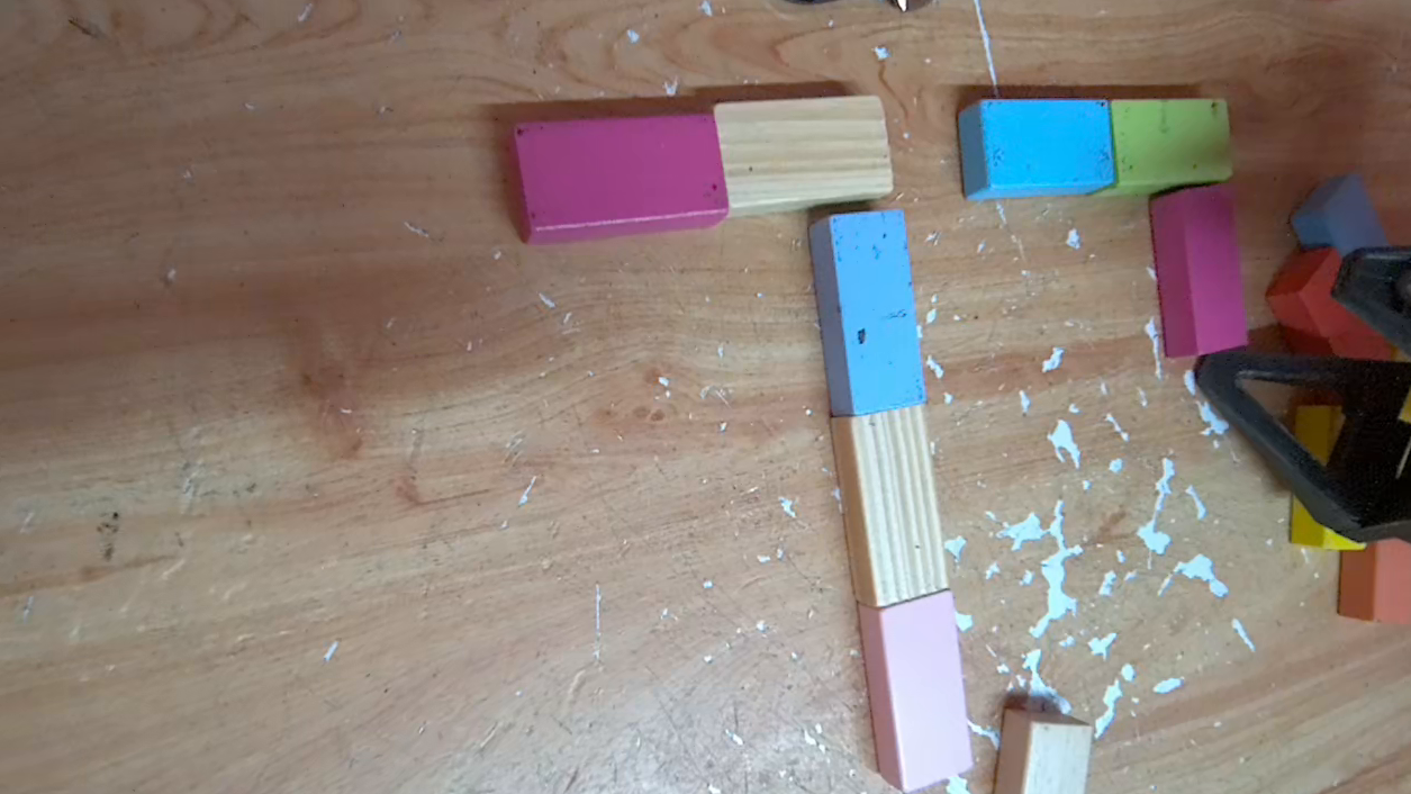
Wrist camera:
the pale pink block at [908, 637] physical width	3.3 cm
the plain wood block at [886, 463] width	3.3 cm
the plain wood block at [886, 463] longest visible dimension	5.9 cm
